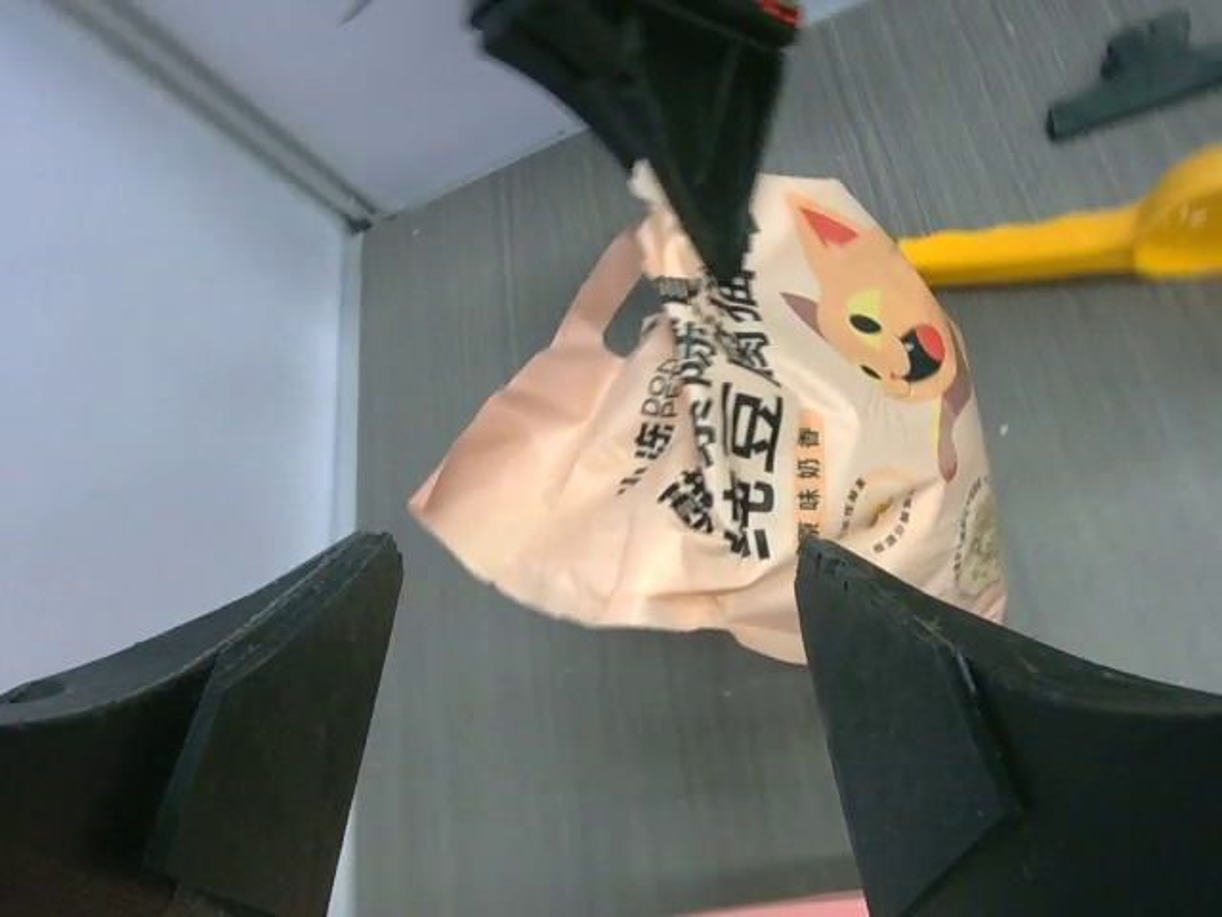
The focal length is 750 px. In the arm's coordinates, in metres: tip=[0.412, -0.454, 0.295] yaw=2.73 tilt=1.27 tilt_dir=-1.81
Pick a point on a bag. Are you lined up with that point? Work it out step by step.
Bag: pixel (791, 402)
Where the gripper would land if lowered straight down: (782, 630)
Error right in the image: about 0.014 m
Error up in the image: about 0.076 m
Image right, in the arm's axes = (cos(yaw), sin(yaw)) = (cos(2.73), sin(2.73)) = (-0.916, 0.400)
Image up, in the arm's axes = (-sin(yaw), cos(yaw)) = (-0.400, -0.916)
Move = error right * image right + error up * image up = 0.014 * (-0.916, 0.400) + 0.076 * (-0.400, -0.916) = (-0.043, -0.064) m
Goal = tip + move = (0.412, -0.454) + (-0.043, -0.064) = (0.369, -0.518) m
Length of the move = sqrt((-0.043)^2 + (-0.064)^2) = 0.077 m
Lined up (within 0.02 m)? 0.077 >= 0.02, so no
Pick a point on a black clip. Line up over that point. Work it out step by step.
Black clip: pixel (1156, 67)
Where the gripper would land if lowered straight down: (782, 630)
Error right in the image: about 0.185 m
Error up in the image: about 0.289 m
Image right, in the arm's axes = (cos(yaw), sin(yaw)) = (cos(2.73), sin(2.73)) = (-0.916, 0.400)
Image up, in the arm's axes = (-sin(yaw), cos(yaw)) = (-0.400, -0.916)
Move = error right * image right + error up * image up = 0.185 * (-0.916, 0.400) + 0.289 * (-0.400, -0.916) = (-0.285, -0.191) m
Goal = tip + move = (0.412, -0.454) + (-0.285, -0.191) = (0.127, -0.645) m
Length of the move = sqrt((-0.285)^2 + (-0.191)^2) = 0.343 m
Lined up before moving (within 0.02 m)? 0.343 >= 0.02, so no
